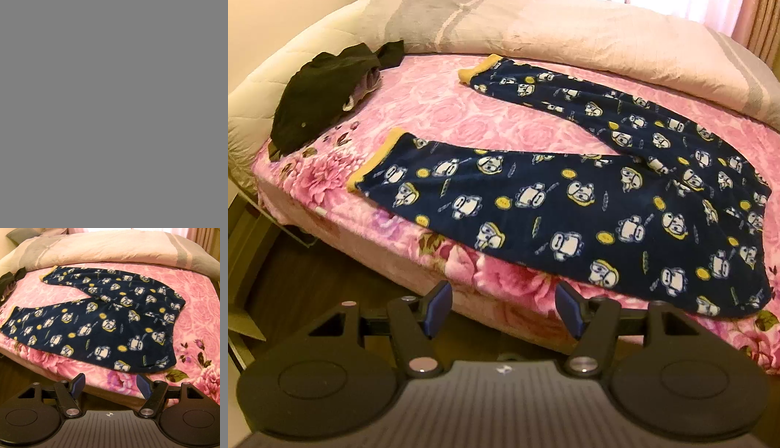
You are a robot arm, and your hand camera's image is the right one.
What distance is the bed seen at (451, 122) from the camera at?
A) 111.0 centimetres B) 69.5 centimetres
B
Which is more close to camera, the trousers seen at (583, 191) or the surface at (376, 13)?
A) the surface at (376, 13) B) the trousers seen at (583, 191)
B
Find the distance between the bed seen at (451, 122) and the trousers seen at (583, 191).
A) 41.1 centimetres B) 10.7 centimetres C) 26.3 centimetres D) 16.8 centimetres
A
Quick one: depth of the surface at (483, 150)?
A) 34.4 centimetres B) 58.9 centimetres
B
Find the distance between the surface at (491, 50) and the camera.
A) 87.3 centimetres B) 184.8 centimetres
A
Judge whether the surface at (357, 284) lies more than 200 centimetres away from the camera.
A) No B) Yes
A
